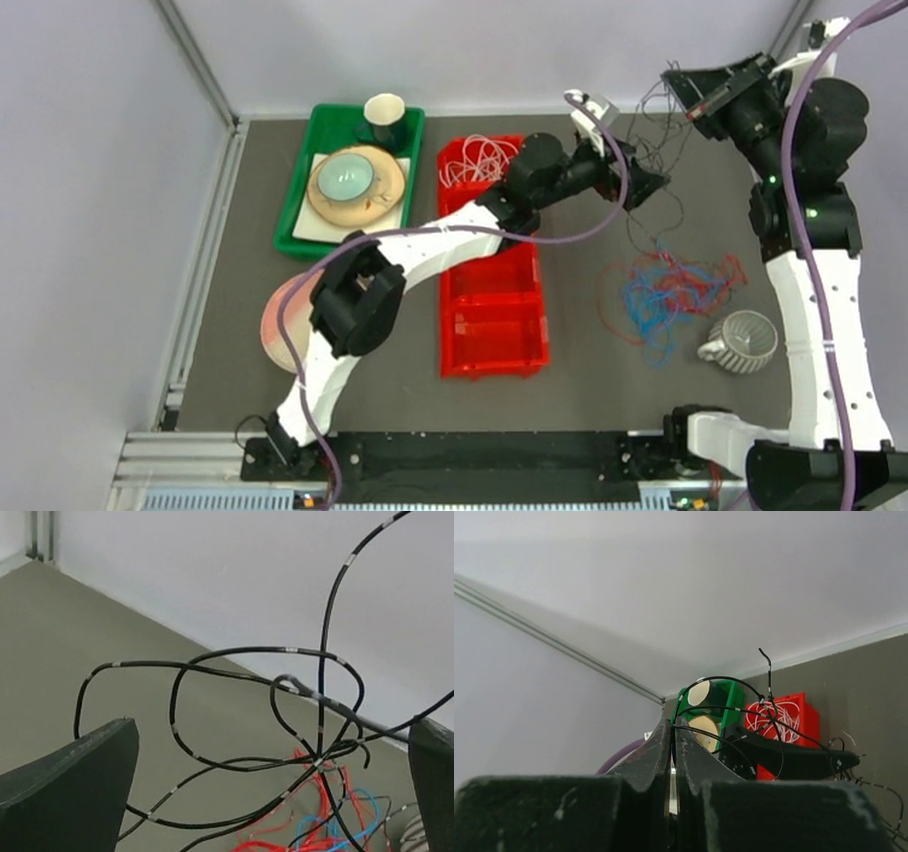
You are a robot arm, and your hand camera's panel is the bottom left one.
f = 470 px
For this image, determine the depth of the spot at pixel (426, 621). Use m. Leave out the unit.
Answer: 0.478
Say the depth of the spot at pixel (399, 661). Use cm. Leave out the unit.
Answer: 51.7
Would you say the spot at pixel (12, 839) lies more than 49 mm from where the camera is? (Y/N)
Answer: Y
